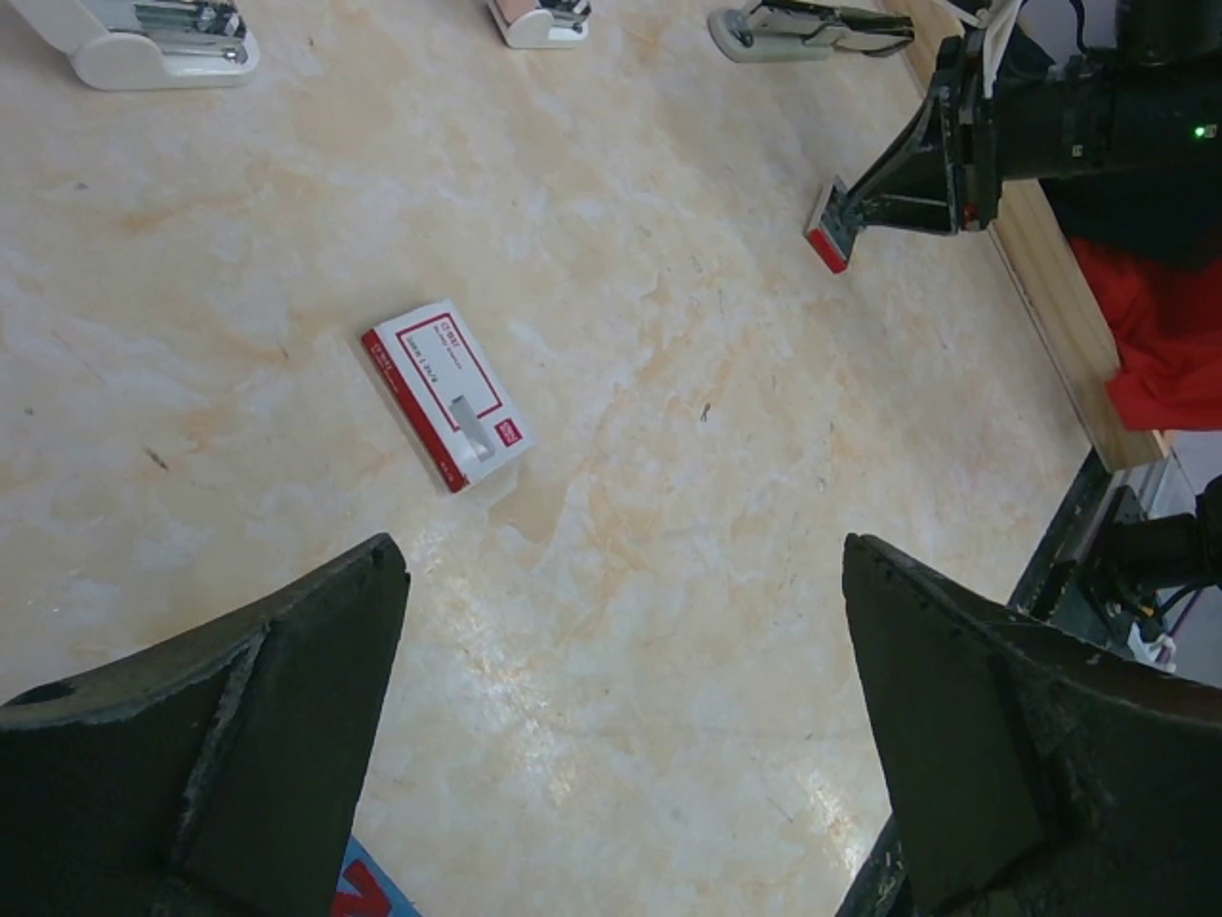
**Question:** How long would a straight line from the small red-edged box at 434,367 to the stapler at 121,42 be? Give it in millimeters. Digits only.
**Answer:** 140

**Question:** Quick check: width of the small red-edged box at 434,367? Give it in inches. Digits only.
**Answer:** 1.5

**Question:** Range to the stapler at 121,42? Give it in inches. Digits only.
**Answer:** 9.3

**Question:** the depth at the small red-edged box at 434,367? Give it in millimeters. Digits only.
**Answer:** 283

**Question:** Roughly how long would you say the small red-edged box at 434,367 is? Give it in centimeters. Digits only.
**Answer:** 6.7

